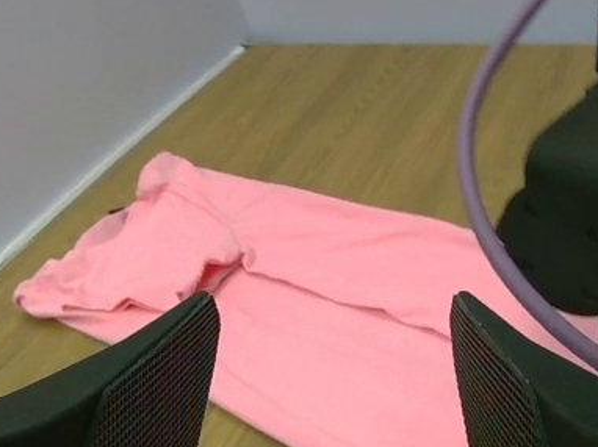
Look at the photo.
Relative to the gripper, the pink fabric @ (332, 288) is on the left.
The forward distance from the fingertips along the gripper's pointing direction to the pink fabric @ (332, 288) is 21.8 centimetres.
